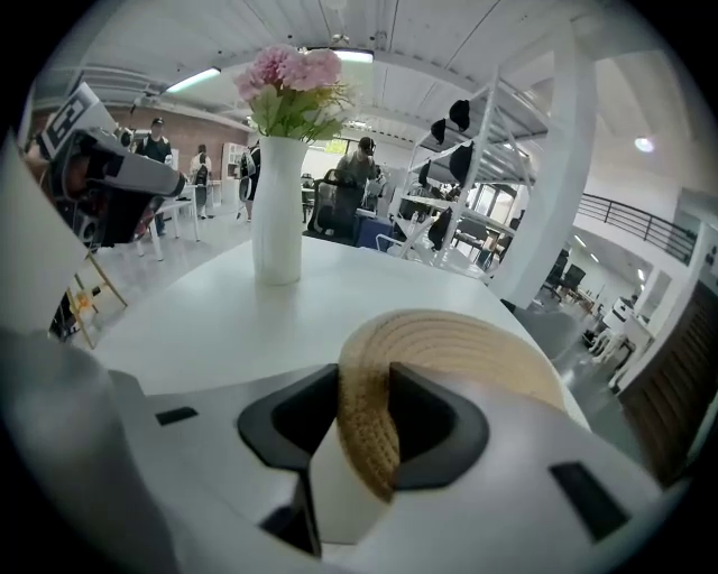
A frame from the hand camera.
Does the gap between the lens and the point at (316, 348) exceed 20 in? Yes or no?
No.
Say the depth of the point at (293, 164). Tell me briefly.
Somewhere near 8.2 in.
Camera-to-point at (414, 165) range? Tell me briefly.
I'd estimate 83.4 in.
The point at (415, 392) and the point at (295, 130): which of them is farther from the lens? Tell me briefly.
I think the point at (295, 130).
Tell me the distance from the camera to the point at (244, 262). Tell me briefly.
It's about 12.7 in away.
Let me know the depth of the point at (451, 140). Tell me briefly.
Approximately 45.7 in.
